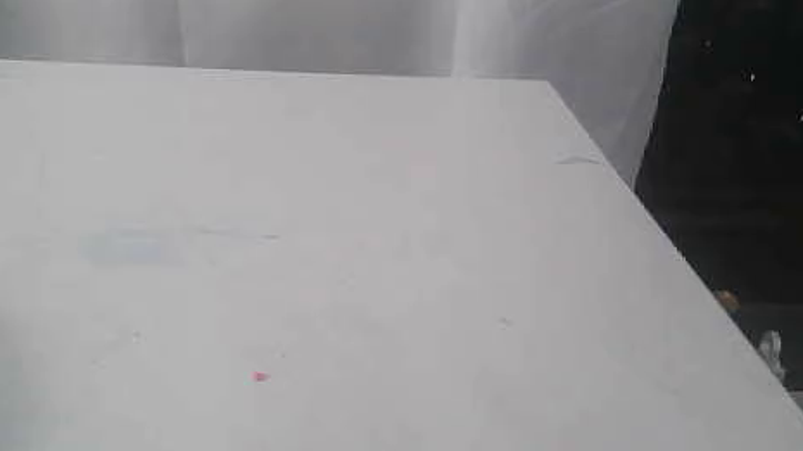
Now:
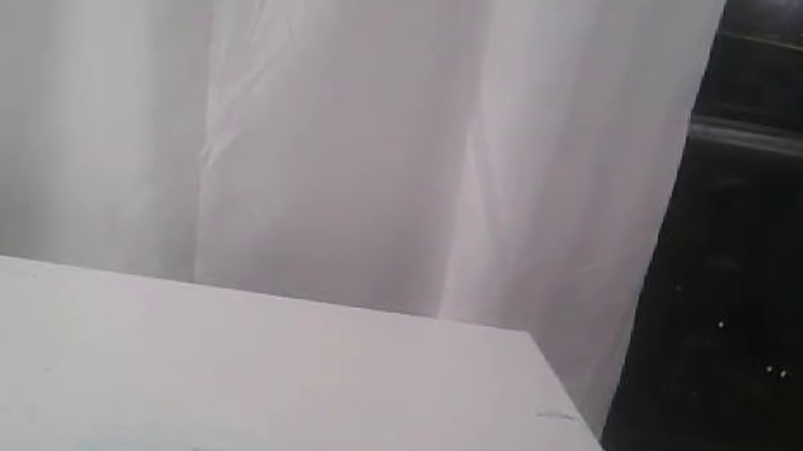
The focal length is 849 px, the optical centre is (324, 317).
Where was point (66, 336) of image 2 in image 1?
[55, 133]
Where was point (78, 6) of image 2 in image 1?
out of view
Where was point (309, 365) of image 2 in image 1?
[315, 138]
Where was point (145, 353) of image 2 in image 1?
[140, 142]
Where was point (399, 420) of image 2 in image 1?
[413, 184]
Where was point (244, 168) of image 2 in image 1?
out of view
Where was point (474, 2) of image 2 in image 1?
out of view
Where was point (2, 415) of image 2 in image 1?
out of view
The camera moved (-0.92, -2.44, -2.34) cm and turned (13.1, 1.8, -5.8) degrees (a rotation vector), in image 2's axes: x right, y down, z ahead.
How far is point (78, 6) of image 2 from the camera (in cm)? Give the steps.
Match in image 1: out of view, so can't triangulate
Depth: about 71.7 cm
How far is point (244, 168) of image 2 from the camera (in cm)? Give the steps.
Match in image 1: out of view, so can't triangulate
Depth: about 77.2 cm
